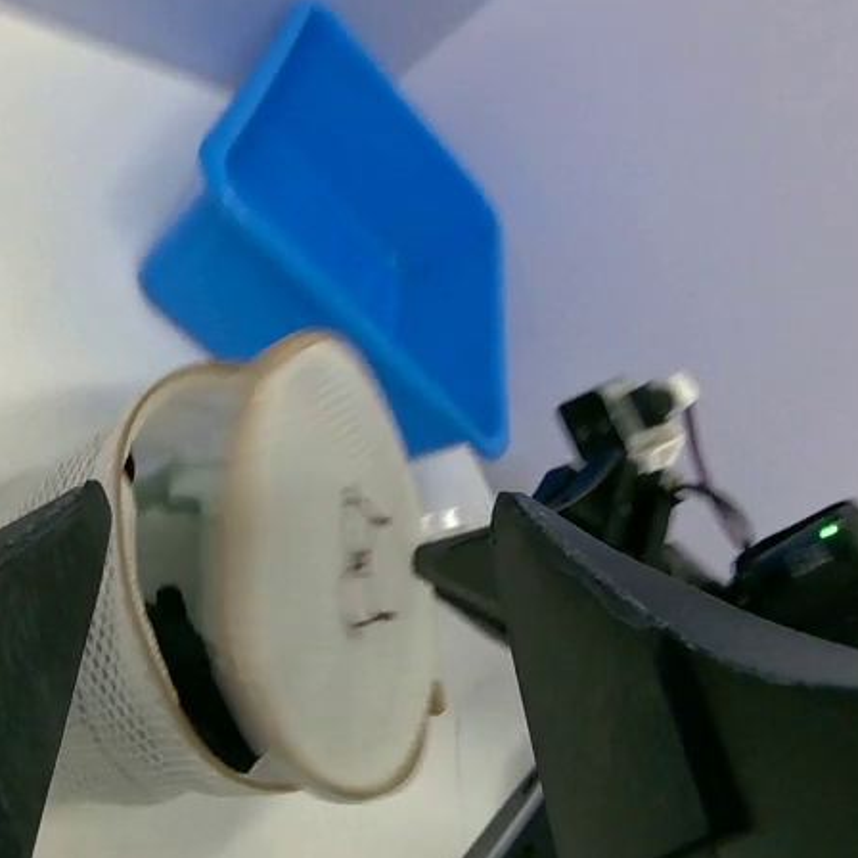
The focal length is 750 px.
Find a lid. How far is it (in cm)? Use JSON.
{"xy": [320, 609], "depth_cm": 24.8}
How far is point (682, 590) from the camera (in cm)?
9.4
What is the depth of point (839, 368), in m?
0.650
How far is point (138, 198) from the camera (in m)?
0.565
